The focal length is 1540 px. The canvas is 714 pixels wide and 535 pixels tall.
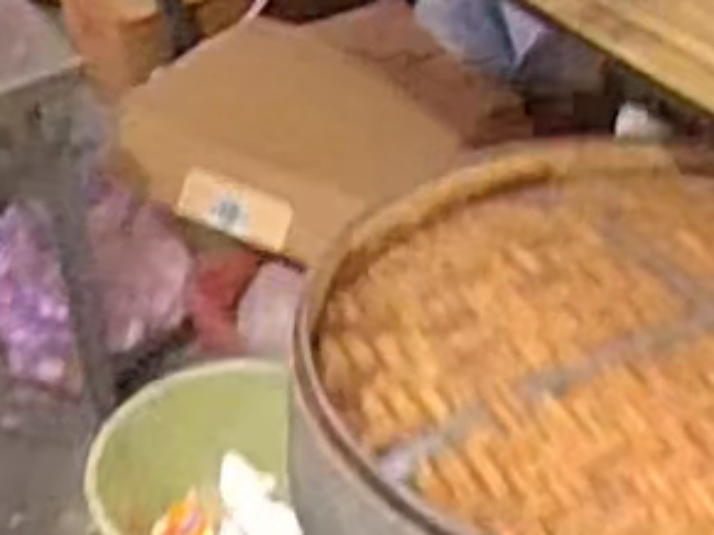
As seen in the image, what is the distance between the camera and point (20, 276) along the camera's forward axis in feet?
5.560

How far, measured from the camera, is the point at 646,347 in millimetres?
840

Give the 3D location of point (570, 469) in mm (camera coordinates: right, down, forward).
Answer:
(110, 104, 786)

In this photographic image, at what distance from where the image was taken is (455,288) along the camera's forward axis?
92.3 centimetres

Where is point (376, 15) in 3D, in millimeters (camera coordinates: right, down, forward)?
(25, -318, 1943)

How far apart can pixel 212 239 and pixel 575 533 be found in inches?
38.42

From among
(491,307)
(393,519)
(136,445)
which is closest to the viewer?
(393,519)

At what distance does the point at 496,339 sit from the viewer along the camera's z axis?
2.860 ft

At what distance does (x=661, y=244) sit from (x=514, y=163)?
0.201m

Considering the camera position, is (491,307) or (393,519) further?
(491,307)

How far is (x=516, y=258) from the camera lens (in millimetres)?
937

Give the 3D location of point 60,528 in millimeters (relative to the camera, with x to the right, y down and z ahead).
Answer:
(-307, 271, 1611)

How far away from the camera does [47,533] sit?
5.284 feet

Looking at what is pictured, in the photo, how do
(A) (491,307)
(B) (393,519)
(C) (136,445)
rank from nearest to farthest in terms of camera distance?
(B) (393,519) < (A) (491,307) < (C) (136,445)

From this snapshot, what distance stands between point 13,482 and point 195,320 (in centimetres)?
26.0

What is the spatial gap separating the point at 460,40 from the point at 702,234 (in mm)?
998

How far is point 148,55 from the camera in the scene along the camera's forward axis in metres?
1.989

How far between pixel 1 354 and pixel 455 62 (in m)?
0.638

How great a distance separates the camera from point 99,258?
1.739 m

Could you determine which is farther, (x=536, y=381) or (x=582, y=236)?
(x=582, y=236)

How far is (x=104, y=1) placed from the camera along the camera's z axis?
2019 millimetres

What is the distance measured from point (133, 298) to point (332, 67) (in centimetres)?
33.9
